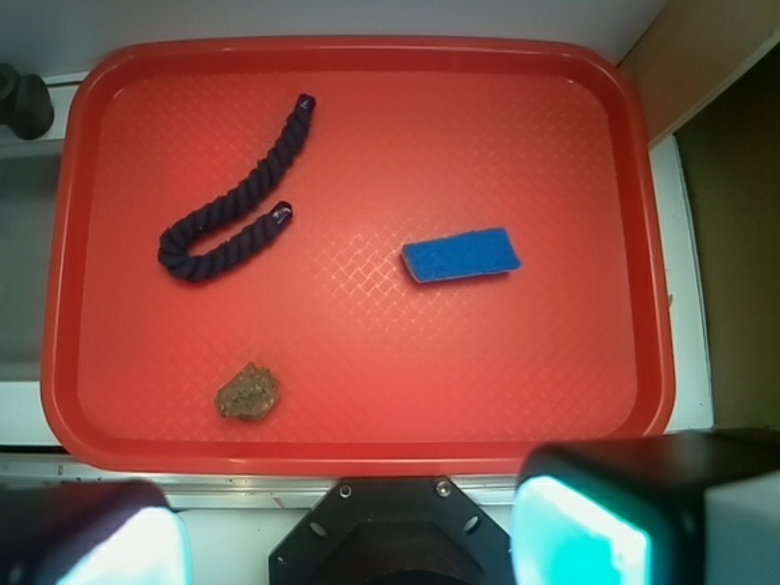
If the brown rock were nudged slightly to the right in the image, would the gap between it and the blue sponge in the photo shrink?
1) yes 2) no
1)
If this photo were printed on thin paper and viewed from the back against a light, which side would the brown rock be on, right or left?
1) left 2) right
2)
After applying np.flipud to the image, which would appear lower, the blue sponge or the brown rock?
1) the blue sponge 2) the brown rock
1)
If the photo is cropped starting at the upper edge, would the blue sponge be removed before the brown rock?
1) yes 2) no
1)
